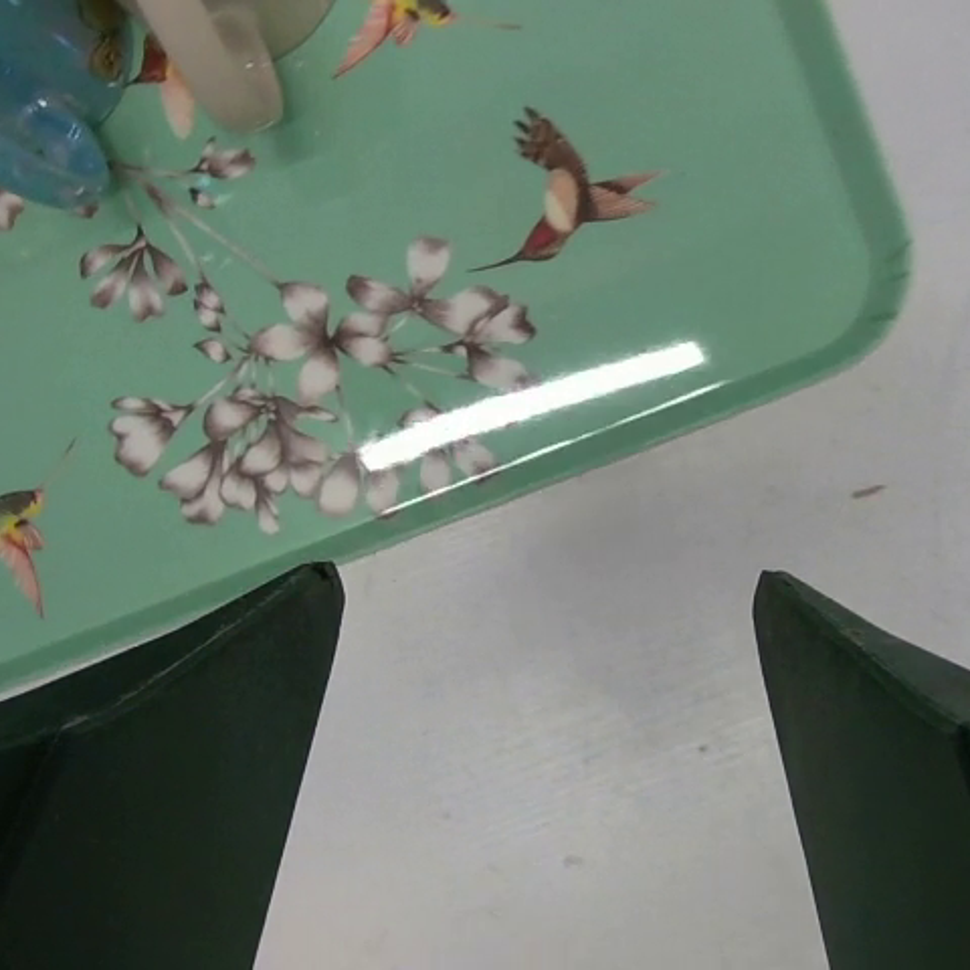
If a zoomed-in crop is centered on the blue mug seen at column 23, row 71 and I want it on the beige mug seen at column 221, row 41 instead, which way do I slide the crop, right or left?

right

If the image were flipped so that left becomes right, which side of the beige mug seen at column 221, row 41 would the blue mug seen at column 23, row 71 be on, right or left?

right

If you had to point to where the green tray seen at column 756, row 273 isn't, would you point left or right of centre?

left

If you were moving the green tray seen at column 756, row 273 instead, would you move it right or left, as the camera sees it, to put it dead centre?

left

